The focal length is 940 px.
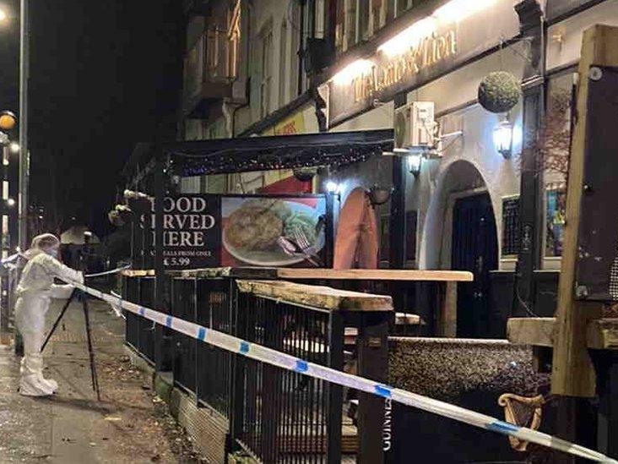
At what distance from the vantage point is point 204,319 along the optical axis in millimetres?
8203

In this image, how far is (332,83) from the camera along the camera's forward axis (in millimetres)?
15863

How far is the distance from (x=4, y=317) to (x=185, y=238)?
4464mm

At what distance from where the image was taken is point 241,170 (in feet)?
48.0

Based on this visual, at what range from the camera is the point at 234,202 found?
1351 centimetres

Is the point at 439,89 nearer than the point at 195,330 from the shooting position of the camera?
No

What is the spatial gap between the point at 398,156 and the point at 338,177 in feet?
12.4

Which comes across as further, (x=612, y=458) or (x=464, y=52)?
(x=464, y=52)

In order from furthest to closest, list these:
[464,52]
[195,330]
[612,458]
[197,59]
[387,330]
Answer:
[197,59], [464,52], [195,330], [387,330], [612,458]

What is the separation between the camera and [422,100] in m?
12.3

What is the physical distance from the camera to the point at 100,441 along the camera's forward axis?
26.9ft

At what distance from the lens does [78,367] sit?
12946 mm

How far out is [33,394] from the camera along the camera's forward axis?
1027 cm

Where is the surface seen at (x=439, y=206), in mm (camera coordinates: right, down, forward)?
(1673, -325, 11970)

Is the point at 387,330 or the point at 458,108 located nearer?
the point at 387,330

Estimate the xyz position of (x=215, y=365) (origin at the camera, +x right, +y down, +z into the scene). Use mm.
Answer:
(-762, 1091, 7701)

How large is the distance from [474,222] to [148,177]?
4653 mm

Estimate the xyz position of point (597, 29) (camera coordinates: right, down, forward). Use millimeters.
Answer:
(948, -667, 3051)

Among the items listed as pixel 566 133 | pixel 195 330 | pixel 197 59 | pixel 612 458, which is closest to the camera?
pixel 612 458

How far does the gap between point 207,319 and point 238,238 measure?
17.7 ft

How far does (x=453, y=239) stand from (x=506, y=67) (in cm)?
277

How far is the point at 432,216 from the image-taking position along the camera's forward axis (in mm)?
12012

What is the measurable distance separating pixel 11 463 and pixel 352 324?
378 cm
